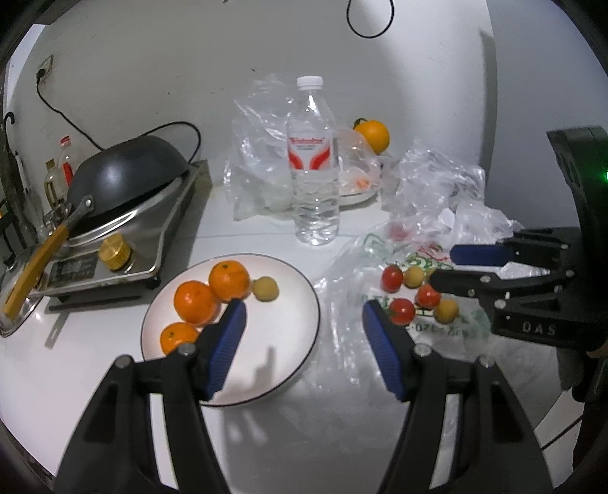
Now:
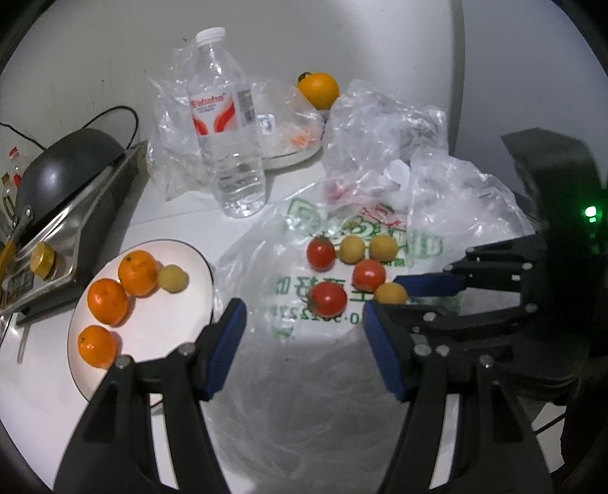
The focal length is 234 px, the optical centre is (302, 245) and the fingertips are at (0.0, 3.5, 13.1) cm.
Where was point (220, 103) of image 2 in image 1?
[319, 145]
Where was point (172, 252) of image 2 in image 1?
[266, 266]
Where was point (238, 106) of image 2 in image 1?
[332, 150]
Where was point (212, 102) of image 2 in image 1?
[312, 143]
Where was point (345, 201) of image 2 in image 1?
[410, 239]
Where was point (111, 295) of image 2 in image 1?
[204, 296]
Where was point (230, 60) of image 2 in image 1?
[326, 109]
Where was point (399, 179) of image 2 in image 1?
[449, 224]
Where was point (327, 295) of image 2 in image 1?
[403, 308]
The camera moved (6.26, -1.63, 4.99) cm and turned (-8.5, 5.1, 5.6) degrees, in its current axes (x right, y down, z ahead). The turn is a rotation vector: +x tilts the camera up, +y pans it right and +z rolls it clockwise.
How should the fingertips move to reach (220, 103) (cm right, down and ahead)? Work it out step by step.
Match in image 1: (319, 145)
Lens distortion: too large to triangulate
Estimated depth ≈ 18.3 cm
Right of the camera ≈ -7.9 cm
Down from the camera ≈ -13.6 cm
From the fingertips = (right, down, depth) - fingertips = (-7.9, -13.6, 18.3) - (0.0, 3.5, 13.1) = (-7.9, -17.1, 5.2) cm
If I closed now, would that point be between the fingertips? no
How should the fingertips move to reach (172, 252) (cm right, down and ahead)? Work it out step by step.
Match in image 1: (266, 266)
Lens distortion: too large to triangulate
Estimated depth ≈ 20.6 cm
Right of the camera ≈ -12.9 cm
Down from the camera ≈ 0.7 cm
From the fingertips = (right, down, depth) - fingertips = (-12.9, 0.7, 20.6) - (0.0, 3.5, 13.1) = (-12.9, -2.8, 7.5) cm
If I closed now, would that point be between the fingertips? no
